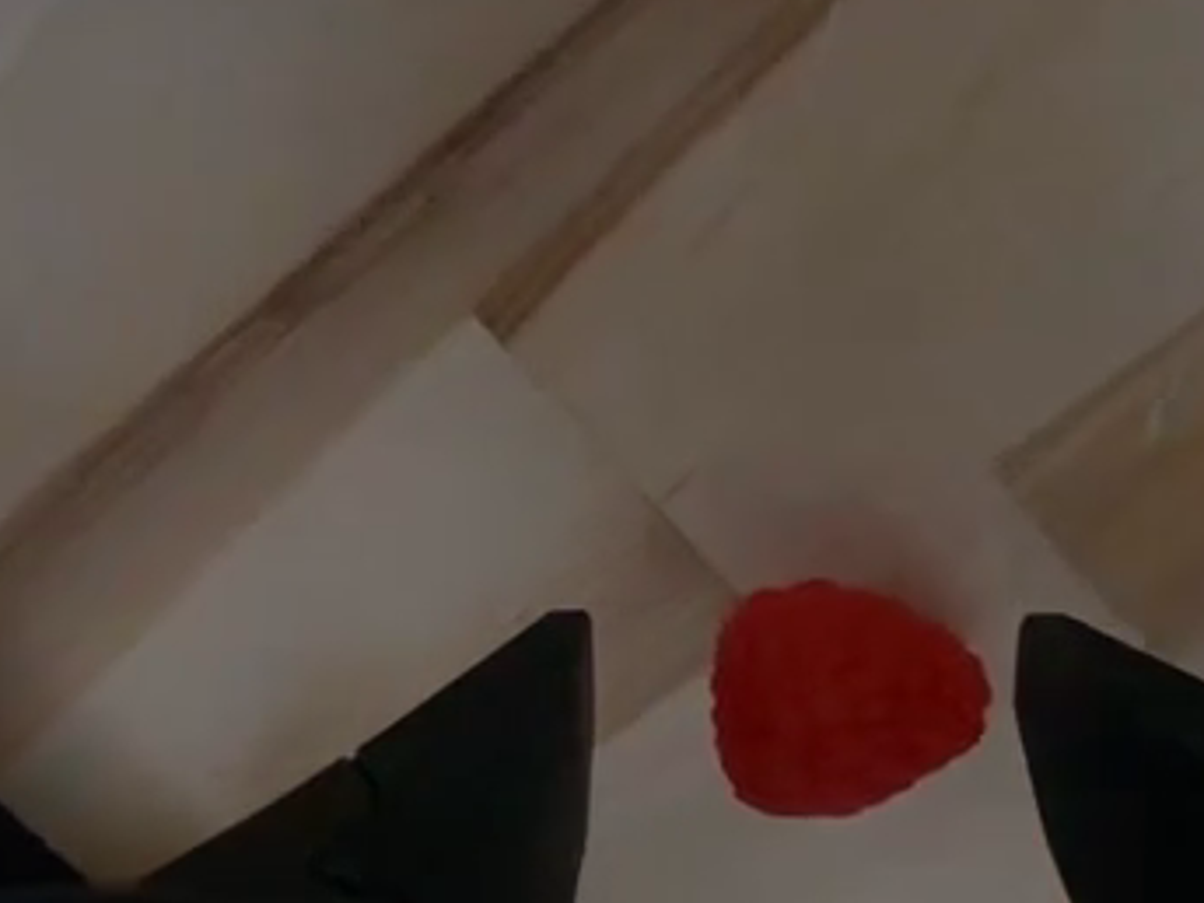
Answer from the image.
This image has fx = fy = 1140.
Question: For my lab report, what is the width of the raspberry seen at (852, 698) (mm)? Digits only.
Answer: 28

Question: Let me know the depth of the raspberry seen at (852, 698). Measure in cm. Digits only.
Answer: 10.5

